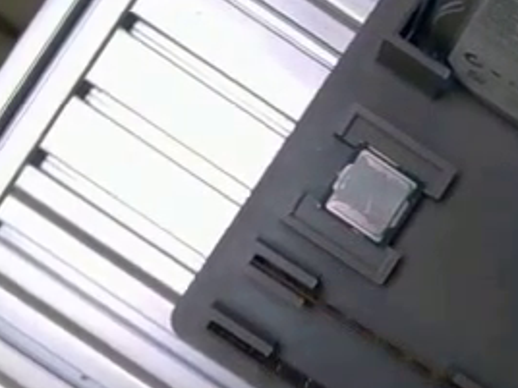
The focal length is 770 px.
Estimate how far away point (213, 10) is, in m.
0.36
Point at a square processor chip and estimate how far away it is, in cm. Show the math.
Location: (372, 199)
Opposite edges: (338, 173), (404, 217)
Span in the image = √((404 − 338)² + (217 − 173)²) = 79 px
True span ≈ 3.6 cm
Distance = focal length × true span ÷ span in the image = 770 × 3.6 ÷ 79 = 35.1 cm
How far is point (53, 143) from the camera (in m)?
0.36
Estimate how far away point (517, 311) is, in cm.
35.9
